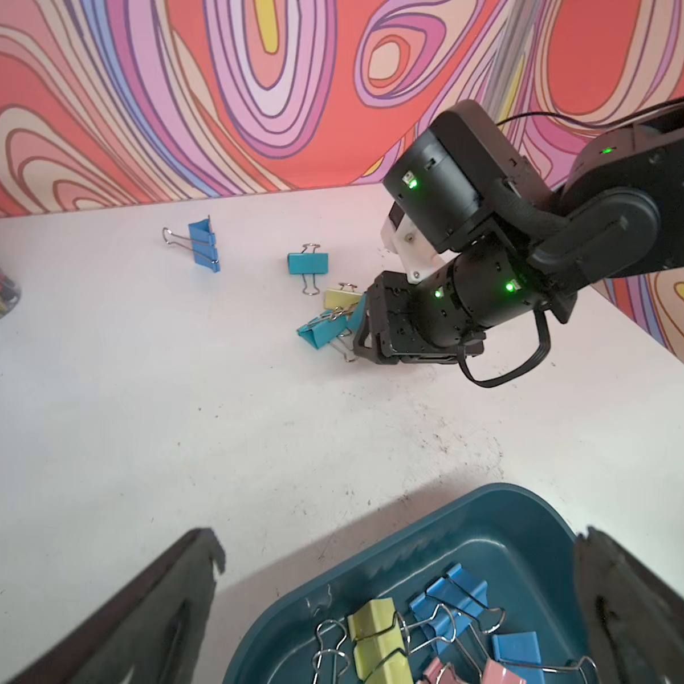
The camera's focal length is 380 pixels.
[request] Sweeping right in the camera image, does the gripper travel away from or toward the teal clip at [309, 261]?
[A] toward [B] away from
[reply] B
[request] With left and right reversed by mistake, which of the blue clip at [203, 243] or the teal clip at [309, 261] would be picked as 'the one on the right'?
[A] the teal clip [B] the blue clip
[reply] B
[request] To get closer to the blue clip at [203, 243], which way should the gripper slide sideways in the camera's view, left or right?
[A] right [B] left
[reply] B
